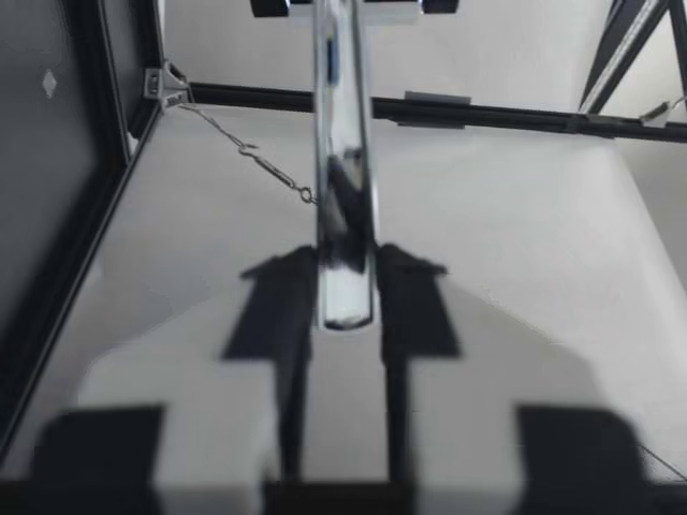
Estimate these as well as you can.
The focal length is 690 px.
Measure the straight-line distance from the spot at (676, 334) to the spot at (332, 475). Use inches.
15.2 in.
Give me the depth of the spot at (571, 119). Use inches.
35.9 in.
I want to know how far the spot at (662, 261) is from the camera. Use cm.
76.0 cm.
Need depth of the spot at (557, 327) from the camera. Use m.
0.681 m.
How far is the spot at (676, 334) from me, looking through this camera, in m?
0.690 m.
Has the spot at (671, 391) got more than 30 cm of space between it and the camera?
Yes.
